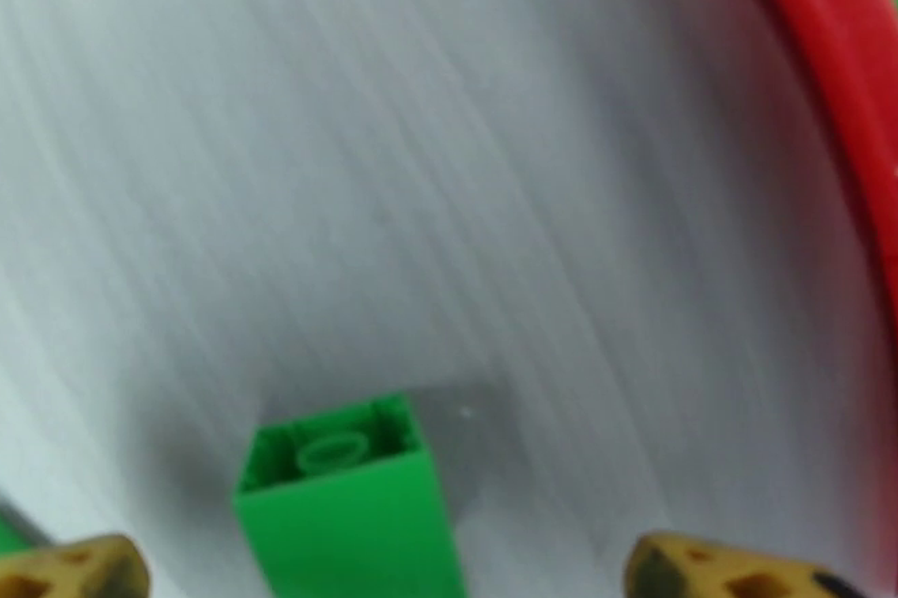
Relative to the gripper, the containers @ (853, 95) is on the right.
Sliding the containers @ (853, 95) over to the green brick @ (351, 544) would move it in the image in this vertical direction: down.
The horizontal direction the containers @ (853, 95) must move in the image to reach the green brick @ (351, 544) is left.
